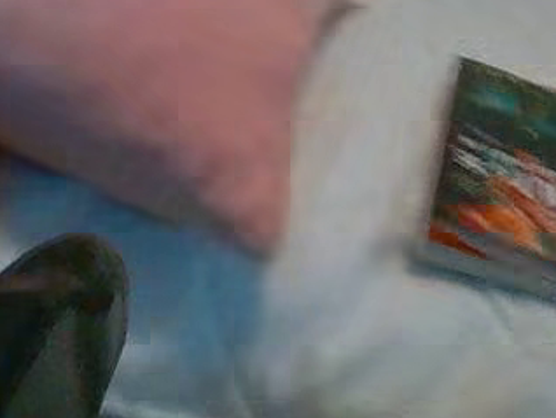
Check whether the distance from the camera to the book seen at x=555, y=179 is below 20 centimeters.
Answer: no
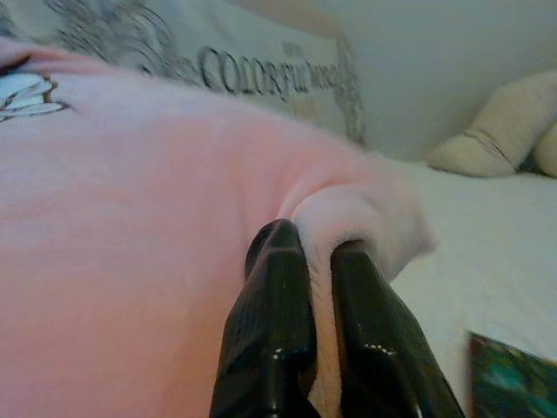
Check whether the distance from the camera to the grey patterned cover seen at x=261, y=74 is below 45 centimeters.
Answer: no
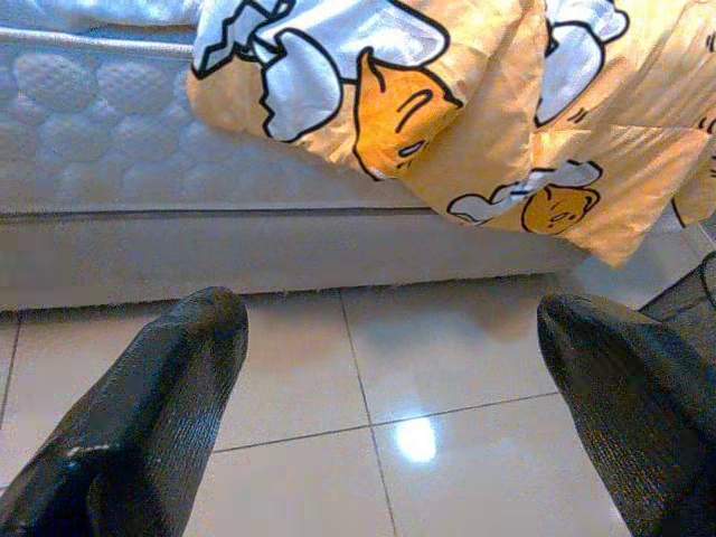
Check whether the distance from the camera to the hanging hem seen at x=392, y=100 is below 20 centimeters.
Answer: no
